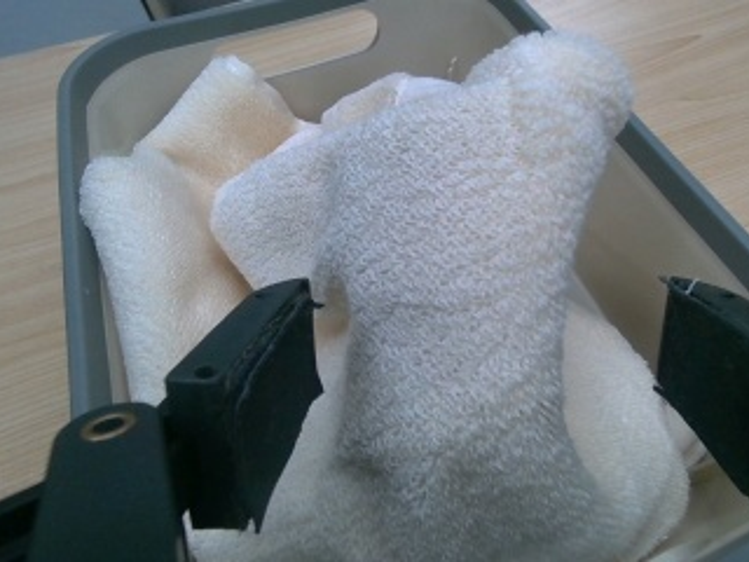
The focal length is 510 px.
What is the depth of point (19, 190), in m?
0.29
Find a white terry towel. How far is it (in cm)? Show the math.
Location: (179, 286)
Edges: (99, 157), (238, 271)
Size in pixels = √((238 − 99)² + (271 − 157)²) = 180 px
Real size ≈ 5.8 cm
Distance from the camera = focal length × real size ÷ size in pixels = 510 × 5.8 ÷ 180 = 16.4 cm
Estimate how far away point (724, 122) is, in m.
0.31
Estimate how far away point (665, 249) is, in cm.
18.5
